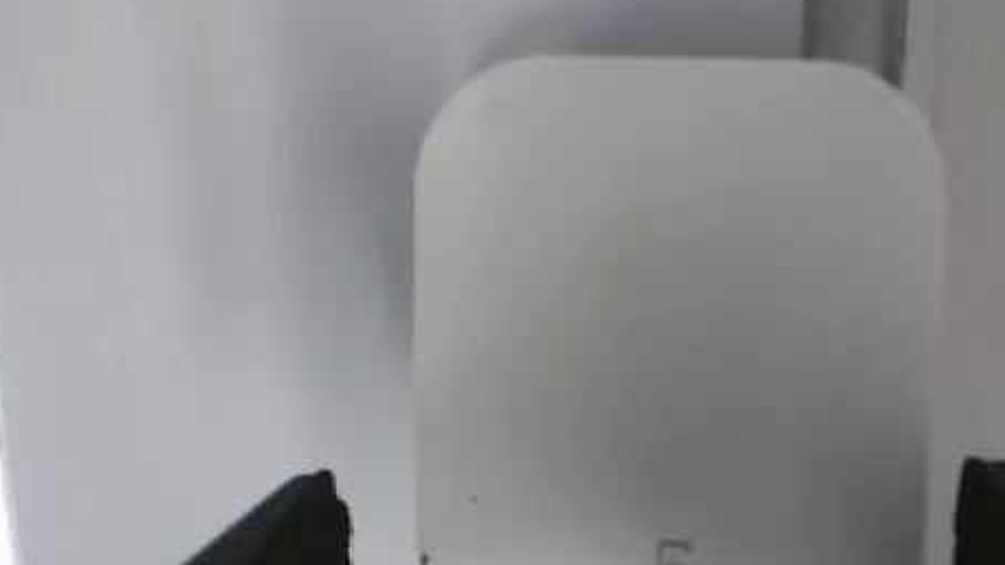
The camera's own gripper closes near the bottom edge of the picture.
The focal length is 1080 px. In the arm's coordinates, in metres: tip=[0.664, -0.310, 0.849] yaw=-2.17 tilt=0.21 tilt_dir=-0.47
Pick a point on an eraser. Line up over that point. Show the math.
Eraser: pixel (676, 489)
Spot straight below the gripper: (648, 505)
Gap right in the image ≈ 0.003 m
Gap up in the image ≈ 0.002 m
Image right, in the arm's axes = (cos(yaw), sin(yaw)) = (cos(-2.17), sin(-2.17)) = (-0.564, -0.826)
Image up, in the arm's axes = (-sin(yaw), cos(yaw)) = (0.826, -0.564)
Move = gap right × image right + gap up × image up = 0.003 × (-0.564, -0.826) + 0.002 × (0.826, -0.564) = (0.000, -0.004) m
New position = tip + move = (0.664, -0.310) + (0.000, -0.004) = (0.664, -0.314) m
Distance to move = √(0.000² + (-0.004)²) = 0.004 m
Lined up to begin with (within 0.02 m)? 0.004 < 0.02, so yes
